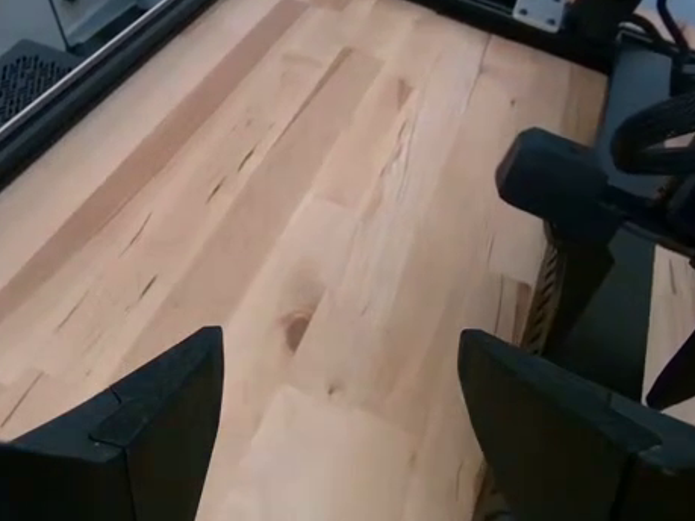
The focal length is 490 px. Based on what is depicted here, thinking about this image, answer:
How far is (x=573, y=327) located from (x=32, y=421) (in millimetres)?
292

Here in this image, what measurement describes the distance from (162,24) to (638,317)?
1.426ft

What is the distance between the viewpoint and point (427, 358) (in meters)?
0.31

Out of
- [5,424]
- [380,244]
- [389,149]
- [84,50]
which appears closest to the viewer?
[5,424]

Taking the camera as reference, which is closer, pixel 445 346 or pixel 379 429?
pixel 379 429

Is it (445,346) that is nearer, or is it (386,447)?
(386,447)

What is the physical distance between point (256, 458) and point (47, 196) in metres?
0.23

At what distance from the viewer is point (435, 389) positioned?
0.30m

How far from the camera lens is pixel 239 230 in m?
0.34

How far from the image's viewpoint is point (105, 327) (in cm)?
27.5

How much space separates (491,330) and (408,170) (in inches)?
5.78

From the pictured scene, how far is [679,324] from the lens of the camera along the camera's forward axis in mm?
373

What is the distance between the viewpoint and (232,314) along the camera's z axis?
29.8 centimetres

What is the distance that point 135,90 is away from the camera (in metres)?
0.39

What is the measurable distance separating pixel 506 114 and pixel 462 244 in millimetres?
177

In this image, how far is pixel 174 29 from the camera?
444 mm

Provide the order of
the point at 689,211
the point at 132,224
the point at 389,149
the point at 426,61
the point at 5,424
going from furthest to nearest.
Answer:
the point at 426,61
the point at 389,149
the point at 132,224
the point at 5,424
the point at 689,211

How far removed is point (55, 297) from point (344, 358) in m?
0.18

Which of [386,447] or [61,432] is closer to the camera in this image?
[61,432]

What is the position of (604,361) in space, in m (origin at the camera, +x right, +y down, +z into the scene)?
(0.137, 0.054, 0.274)

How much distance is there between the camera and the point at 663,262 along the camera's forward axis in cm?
40.5

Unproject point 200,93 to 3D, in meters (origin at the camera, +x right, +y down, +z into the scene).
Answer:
(-0.125, -0.142, 0.407)

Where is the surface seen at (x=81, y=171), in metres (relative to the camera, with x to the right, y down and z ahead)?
(-0.190, -0.063, 0.334)
